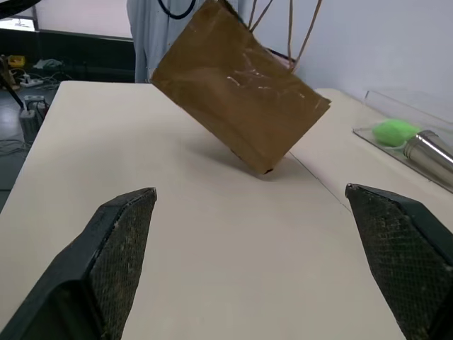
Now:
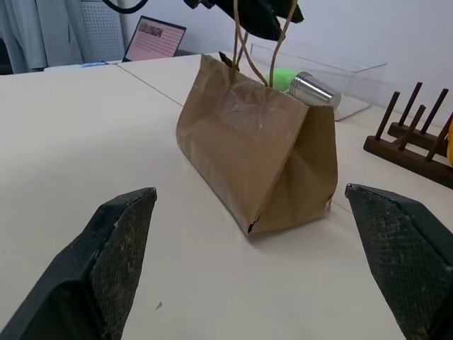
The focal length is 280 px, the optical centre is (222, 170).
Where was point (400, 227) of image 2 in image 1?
on the gripper
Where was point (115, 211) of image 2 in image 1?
on the gripper
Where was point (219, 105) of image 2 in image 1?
moved
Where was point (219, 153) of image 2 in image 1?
moved
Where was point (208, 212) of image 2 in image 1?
[290, 277]
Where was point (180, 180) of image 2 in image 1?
[265, 227]
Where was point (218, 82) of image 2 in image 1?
moved
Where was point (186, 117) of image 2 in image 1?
moved
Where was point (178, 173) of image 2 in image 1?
[263, 218]
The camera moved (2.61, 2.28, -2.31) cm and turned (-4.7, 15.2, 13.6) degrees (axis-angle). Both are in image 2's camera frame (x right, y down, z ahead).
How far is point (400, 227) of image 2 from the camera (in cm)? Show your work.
Match in image 1: it moves with the camera, so can't triangulate
Depth ≈ 7.3 cm
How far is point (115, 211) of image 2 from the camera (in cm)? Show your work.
Match in image 1: it moves with the camera, so can't triangulate
Depth ≈ 7.5 cm
